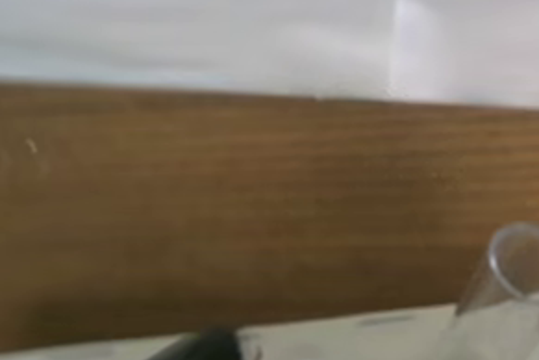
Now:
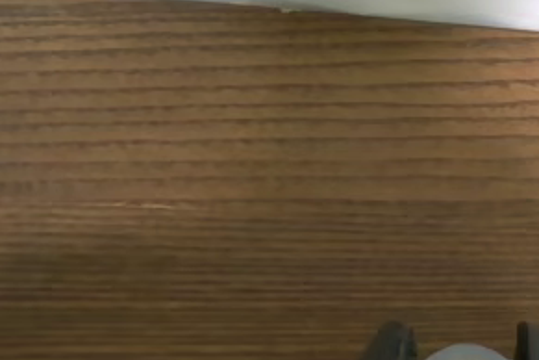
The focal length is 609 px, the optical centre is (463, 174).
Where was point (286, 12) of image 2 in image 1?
[317, 100]
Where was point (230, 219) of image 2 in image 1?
[272, 265]
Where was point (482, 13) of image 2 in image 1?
[485, 96]
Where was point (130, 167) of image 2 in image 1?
[185, 225]
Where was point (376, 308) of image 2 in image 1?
hidden
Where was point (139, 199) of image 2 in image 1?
[192, 250]
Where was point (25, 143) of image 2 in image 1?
[94, 208]
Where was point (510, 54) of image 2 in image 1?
[509, 128]
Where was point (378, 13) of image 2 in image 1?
[395, 99]
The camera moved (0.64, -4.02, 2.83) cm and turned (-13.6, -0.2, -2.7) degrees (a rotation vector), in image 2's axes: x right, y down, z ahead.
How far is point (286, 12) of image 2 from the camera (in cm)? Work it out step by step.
Match in image 1: (317, 100)
Lens distortion: small
Without the rotation = (317, 100) rotated by (13.6, 0.2, 2.7) degrees = (318, -61)
Disparity in y = -61 - 12 = -73 px
Pixels from centre = -61 - 174 = -235 px
Depth = (focal length * move down - pixels from centre * move ahead) / disparity = (609 * (-4.02) - (-235) * 2.83) / (-73) = (-2448.18 - (-665.05)) / (-73) = -1783.13 / (-73) = 24.4 cm
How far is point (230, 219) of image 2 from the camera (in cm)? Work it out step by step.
Match in image 1: (272, 265)
Lens distortion: small
Without the rotation = (272, 265) rotated by (13.6, 0.2, 2.7) degrees = (275, 111)
Disparity in y = 111 - 219 = -108 px
Pixels from centre = 111 - 174 = -63 px
Depth = (focal length * move down - pixels from centre * move ahead) / disparity = (609 * (-4.02) - (-63) * 2.83) / (-108) = (-2448.18 - (-178.29)) / (-108) = -2269.89 / (-108) = 21.0 cm
